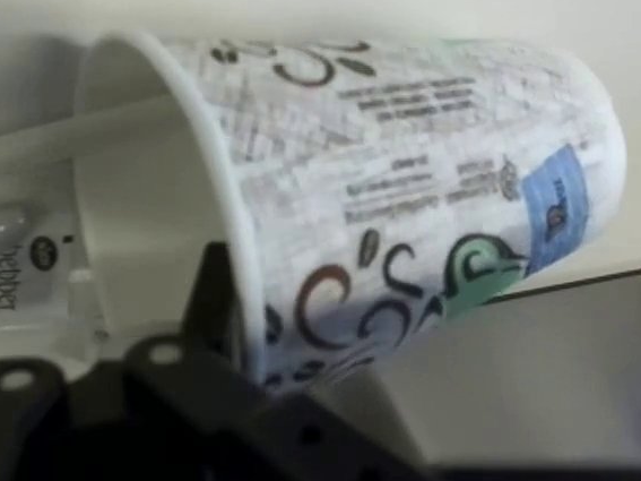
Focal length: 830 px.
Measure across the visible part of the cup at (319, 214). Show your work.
Actual size ≈ 12.6 cm
Endpoints: (78, 209), (608, 220)
Size in the image = sqrt((608 - 78)^2 + (220 - 209)^2) = 530 px
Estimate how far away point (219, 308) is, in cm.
13.1
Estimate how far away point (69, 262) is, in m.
0.224
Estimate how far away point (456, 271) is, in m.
0.152
